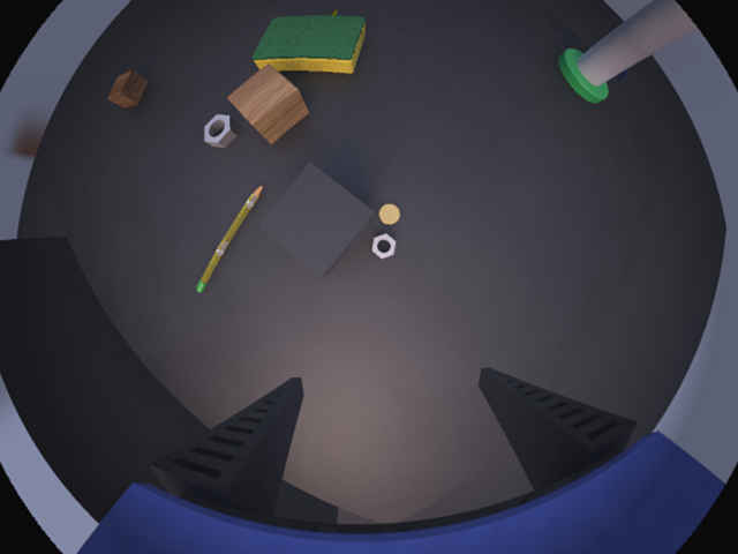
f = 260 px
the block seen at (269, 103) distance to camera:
17 centimetres
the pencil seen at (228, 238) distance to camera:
23 centimetres
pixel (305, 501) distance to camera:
41 centimetres
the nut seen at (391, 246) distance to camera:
22 centimetres
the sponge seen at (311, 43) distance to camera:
18 centimetres
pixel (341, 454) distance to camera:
26 centimetres
